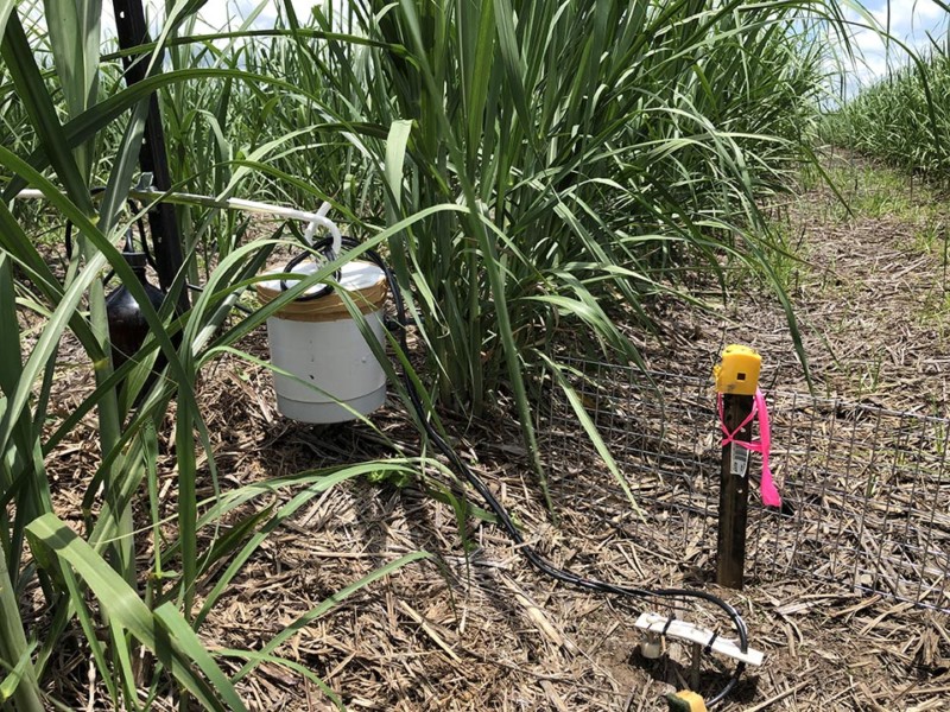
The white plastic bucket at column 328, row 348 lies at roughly 8ft from the camera.
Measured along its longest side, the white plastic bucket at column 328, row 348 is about 1ft.
